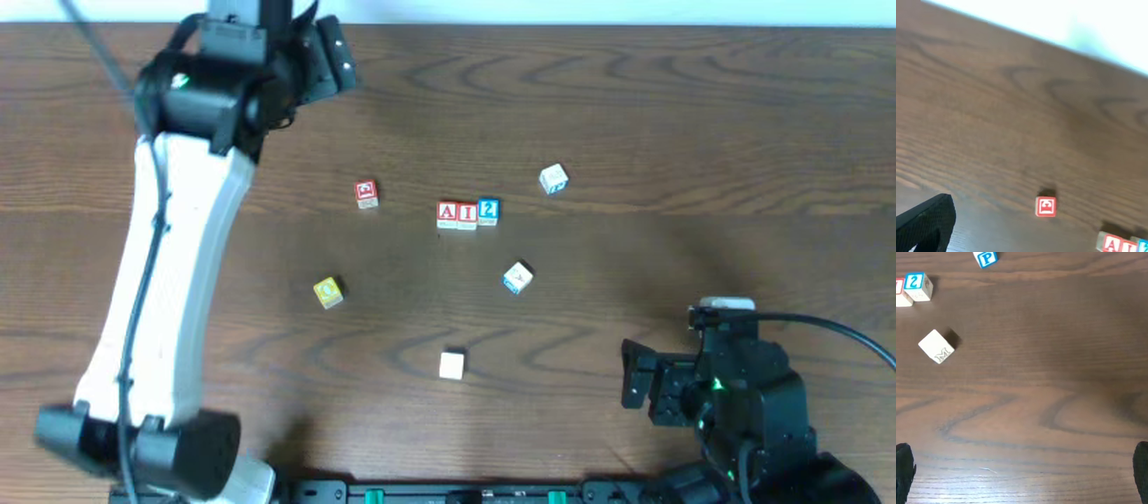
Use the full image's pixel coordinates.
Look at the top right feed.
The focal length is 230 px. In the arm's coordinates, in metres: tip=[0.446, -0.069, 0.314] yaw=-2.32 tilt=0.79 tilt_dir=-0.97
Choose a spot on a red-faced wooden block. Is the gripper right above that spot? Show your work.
Red-faced wooden block: at (1046, 206)
Where the gripper would land: (1015, 201)
Offset right in the picture: about 0.049 m
Offset up in the picture: about -0.007 m
Picture right, in the arm's axes = (cos(yaw), sin(yaw)) = (cos(-2.32), sin(-2.32)) = (-0.681, -0.732)
Picture up, in the arm's axes = (-sin(yaw), cos(yaw)) = (0.732, -0.681)
Move = offset right * picture right + offset up * picture up = 0.049 * (-0.681, -0.732) + (-0.007) * (0.732, -0.681) = (-0.038, -0.031) m
New position = tip + move = (0.446, -0.069) + (-0.038, -0.031) = (0.408, -0.100) m
Length of the move = sqrt((-0.038)^2 + (-0.031)^2) = 0.049 m
Lined up (within 0.02 m)? 0.049 >= 0.02, so no
